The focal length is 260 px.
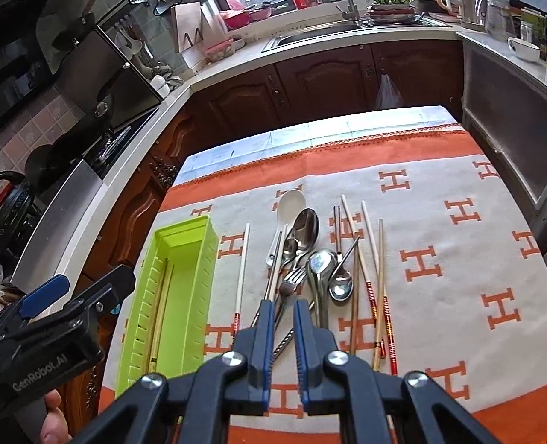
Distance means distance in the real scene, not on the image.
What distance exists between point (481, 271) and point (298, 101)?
899 mm

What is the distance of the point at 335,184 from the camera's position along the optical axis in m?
0.408

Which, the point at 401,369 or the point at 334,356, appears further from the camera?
the point at 401,369

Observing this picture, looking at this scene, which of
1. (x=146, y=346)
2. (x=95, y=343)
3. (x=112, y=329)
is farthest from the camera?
(x=112, y=329)

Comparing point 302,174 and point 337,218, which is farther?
point 302,174

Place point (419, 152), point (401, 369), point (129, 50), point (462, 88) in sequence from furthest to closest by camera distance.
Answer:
point (129, 50) > point (462, 88) > point (419, 152) > point (401, 369)

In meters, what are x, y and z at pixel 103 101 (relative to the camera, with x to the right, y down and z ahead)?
(-0.538, -0.389, 0.635)

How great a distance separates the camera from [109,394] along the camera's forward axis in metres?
0.289

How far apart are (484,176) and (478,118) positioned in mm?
629

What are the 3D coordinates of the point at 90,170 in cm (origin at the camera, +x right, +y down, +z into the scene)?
(-46.3, -13.8, 53.6)

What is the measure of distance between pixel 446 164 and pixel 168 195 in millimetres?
571

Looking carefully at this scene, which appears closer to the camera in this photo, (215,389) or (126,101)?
(215,389)

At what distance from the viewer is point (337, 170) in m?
0.426

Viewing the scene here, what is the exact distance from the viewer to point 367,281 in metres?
0.283

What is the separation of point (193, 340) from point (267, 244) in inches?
6.72

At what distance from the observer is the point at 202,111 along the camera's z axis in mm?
1008

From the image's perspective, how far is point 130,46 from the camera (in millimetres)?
858

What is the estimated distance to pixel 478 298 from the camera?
0.716 ft

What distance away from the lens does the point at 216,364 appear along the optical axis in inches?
2.86

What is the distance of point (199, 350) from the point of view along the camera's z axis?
290mm

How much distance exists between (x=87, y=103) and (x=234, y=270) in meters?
1.153

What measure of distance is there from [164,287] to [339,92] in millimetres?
894

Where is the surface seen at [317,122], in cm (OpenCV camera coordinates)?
(9.8, -22.9, 56.3)
